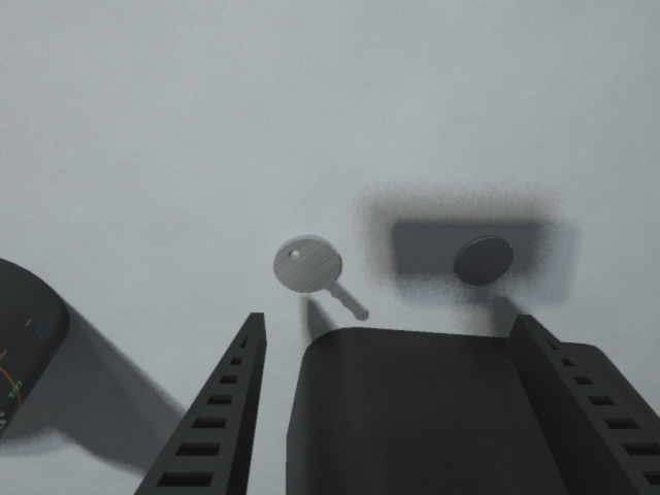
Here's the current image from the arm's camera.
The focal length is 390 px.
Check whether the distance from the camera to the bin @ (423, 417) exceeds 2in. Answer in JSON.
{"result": true}
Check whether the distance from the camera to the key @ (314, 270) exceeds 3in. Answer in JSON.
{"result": true}
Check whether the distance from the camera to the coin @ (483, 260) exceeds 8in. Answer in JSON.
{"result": false}
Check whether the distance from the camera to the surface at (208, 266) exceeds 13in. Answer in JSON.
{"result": false}
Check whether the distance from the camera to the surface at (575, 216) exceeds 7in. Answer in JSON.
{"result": false}
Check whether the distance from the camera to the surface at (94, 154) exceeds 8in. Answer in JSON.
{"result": false}
